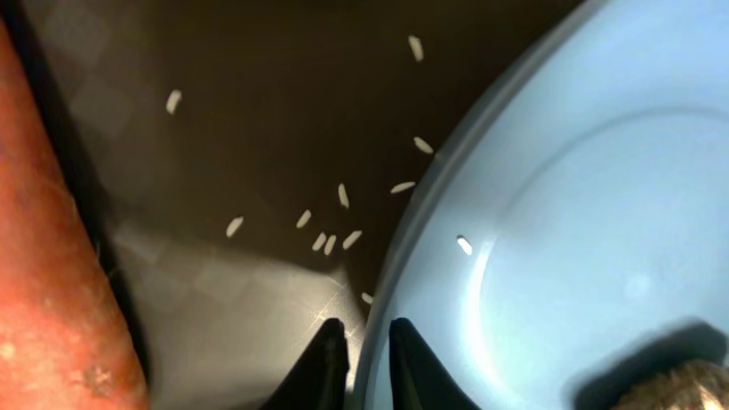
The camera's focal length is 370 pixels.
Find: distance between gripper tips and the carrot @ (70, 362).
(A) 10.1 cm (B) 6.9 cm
(B) 6.9 cm
